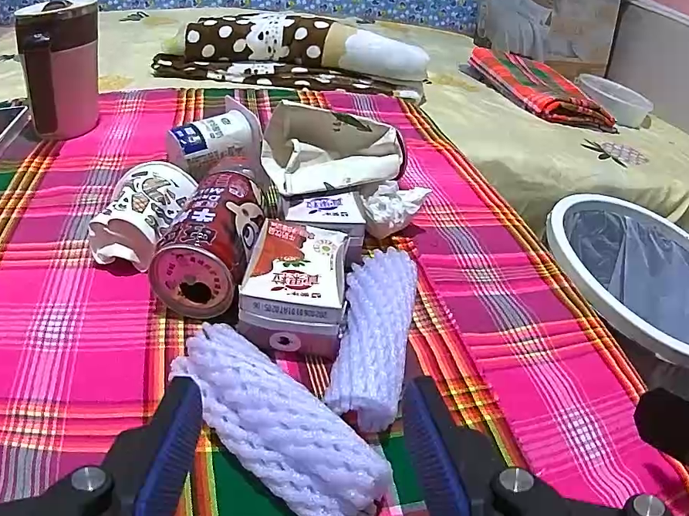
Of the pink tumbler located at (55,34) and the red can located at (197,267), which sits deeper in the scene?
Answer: The pink tumbler is farther.
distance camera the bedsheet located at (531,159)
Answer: 70 centimetres or so.
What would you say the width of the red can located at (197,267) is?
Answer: My estimate is 4 centimetres.
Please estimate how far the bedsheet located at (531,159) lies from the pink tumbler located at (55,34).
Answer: Close to 69 centimetres.
